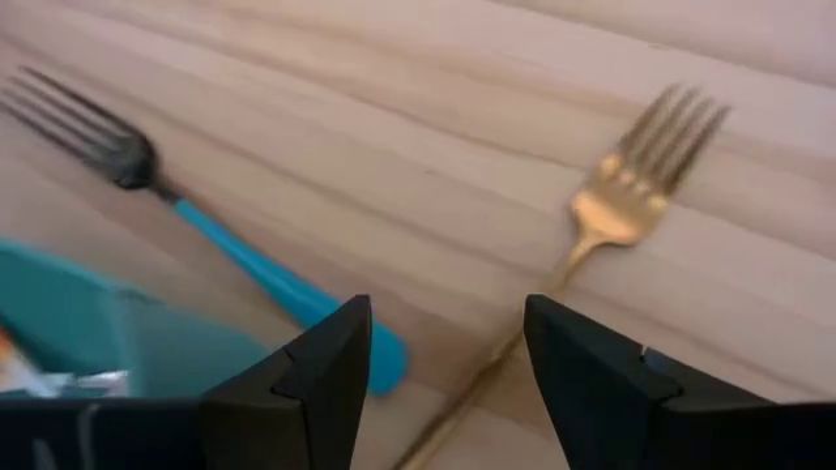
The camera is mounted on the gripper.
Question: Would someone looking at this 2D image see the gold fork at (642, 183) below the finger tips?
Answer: No.

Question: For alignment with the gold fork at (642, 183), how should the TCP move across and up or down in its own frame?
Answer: You'd move 6.3 centimetres right and 2.4 centimetres up.

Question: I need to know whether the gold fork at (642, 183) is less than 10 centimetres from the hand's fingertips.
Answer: yes

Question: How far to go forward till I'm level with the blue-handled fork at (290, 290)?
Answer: Something like 4.4 centimetres.

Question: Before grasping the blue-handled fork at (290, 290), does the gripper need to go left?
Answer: yes

